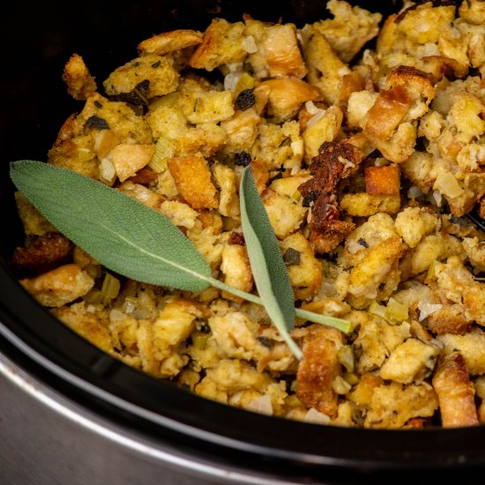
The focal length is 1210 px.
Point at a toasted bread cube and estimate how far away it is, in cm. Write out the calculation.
Pixel: (319, 369)
Endpoints: (317, 410), (322, 326)
Size in the image = √((322 − 317)² + (410 − 326)²) = 84 px
True size ≈ 2.3 cm
Distance from the camera = focal length × true size ÷ size in the image = 1210 × 2.3 ÷ 84 = 33.1 cm
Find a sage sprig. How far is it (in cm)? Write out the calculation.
Pixel: (139, 237)
Endpoints: (10, 174), (348, 330)
Size in the image = √((348 − 10)² + (330 − 174)²) = 372 px
True size ≈ 10.5 cm
Distance from the camera = focal length × true size ÷ size in the image = 1210 × 10.5 ÷ 372 = 34.2 cm
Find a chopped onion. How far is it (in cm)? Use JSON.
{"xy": [316, 417], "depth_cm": 32.9}
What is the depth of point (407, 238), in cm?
36.3
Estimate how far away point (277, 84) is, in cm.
39.2
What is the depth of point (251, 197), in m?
0.352
